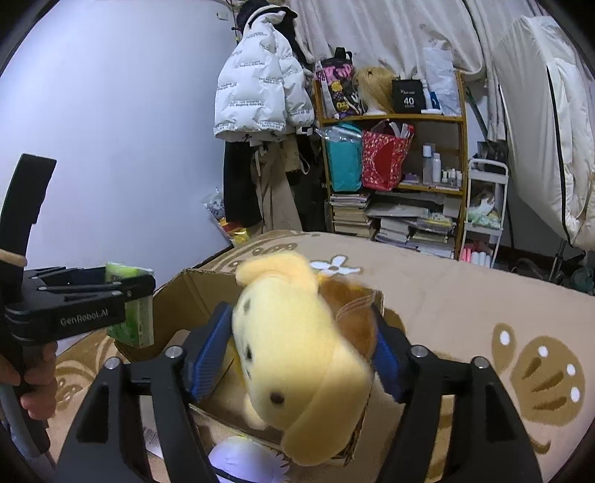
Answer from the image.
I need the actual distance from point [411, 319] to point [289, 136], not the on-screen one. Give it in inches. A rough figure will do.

About 42 in

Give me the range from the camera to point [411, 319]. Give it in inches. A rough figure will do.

About 11 in

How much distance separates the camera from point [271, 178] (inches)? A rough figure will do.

About 45 in

